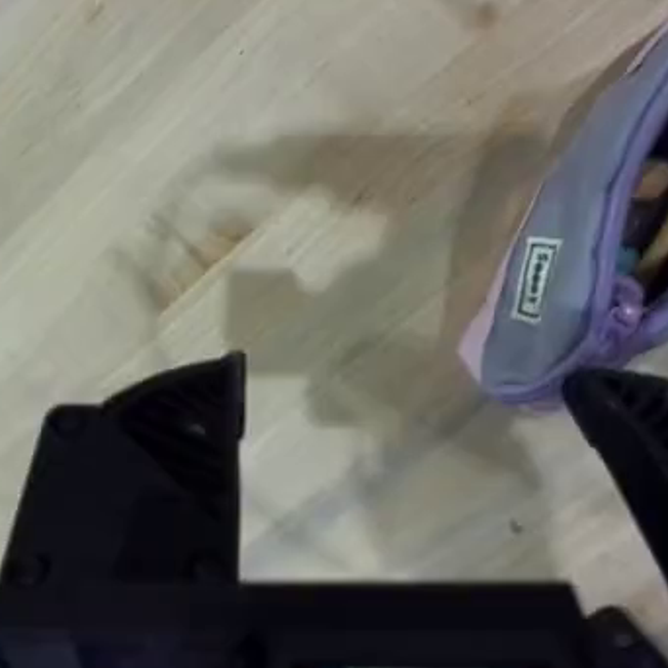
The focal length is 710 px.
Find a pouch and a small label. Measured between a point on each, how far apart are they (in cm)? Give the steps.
Pouch: pixel (567, 319), depth ≈ 30.9 cm
Small label: pixel (540, 245), depth ≈ 32.9 cm
Difference in the image plane ≈ 3.5 cm
Depth difference = 32.9 − 30.9 = 2.0 cm
Straight-line distance = √(difference in the image plane² + depth difference²) = √(3.5² + 2.0²) = 4.0 cm
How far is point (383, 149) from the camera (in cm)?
38.5
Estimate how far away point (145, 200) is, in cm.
40.6
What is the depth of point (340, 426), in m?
0.408
